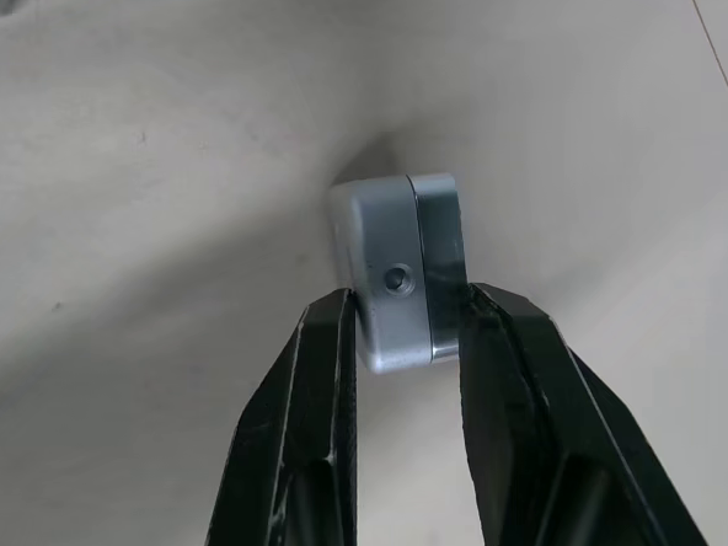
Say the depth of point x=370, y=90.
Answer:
12.5 centimeters
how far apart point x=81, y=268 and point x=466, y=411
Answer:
8.6 centimeters
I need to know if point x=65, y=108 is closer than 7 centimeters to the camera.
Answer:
no
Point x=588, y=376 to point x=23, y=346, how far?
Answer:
10.9 centimeters
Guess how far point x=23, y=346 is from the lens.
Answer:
10.3 centimeters
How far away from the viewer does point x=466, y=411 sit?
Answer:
8.8 centimeters
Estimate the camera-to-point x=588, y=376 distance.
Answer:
6.6 centimeters
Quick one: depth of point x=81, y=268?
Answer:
10.6 centimeters
